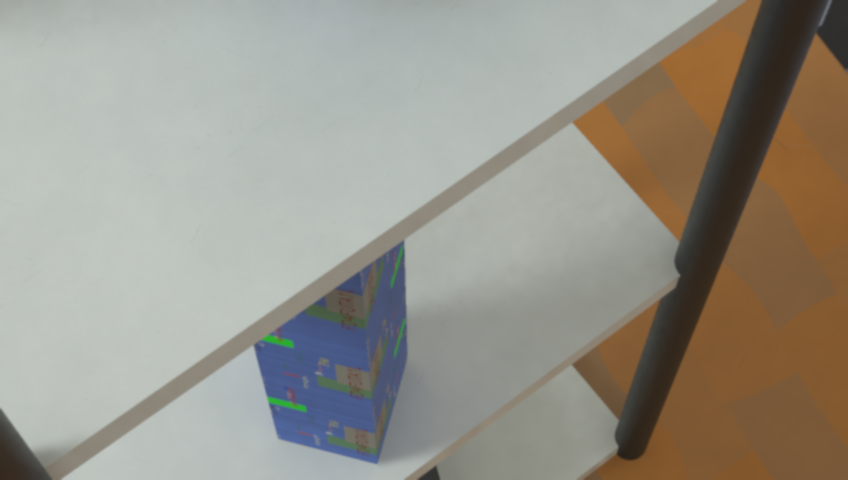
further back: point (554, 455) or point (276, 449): point (554, 455)
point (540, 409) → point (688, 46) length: 24.7 cm
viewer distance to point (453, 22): 46.5 cm
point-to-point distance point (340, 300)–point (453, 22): 9.4 cm
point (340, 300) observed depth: 50.9 cm
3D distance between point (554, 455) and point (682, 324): 19.6 cm
